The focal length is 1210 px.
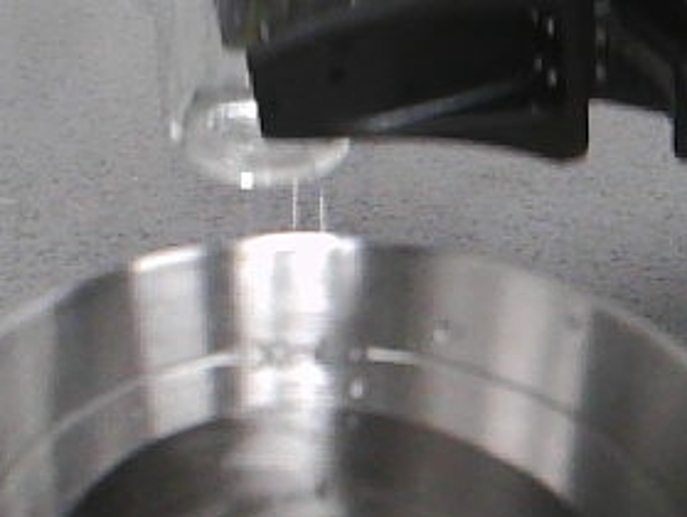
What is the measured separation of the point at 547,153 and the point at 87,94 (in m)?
0.44

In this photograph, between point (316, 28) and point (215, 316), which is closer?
point (215, 316)

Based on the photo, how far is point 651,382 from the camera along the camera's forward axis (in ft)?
0.40

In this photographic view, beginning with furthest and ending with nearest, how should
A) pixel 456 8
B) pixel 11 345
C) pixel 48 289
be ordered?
1. pixel 48 289
2. pixel 456 8
3. pixel 11 345

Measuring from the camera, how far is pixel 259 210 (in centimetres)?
54.7

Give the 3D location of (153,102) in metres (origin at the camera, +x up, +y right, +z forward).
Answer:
(0.085, -0.103, 0.656)

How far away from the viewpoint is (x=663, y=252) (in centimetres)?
53.6

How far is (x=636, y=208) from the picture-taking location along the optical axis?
1.885 ft

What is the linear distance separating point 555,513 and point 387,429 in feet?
0.07

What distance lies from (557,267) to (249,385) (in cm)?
39.3

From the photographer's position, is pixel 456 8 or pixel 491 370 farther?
pixel 456 8

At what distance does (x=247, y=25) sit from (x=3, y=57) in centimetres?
48.9

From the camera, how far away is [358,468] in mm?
140

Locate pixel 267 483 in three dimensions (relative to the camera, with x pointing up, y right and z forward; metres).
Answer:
(-0.025, -0.009, 0.138)

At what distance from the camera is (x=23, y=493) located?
0.12 meters

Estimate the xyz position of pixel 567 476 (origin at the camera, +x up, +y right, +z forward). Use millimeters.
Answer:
(-23, 24, 131)

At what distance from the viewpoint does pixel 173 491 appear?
5.22 inches

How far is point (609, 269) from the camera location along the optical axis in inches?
20.43

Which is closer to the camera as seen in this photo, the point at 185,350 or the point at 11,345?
the point at 11,345

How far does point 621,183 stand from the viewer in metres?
0.60

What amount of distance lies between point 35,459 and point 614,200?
492mm

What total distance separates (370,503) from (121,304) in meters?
0.04

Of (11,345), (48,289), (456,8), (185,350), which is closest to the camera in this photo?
(11,345)
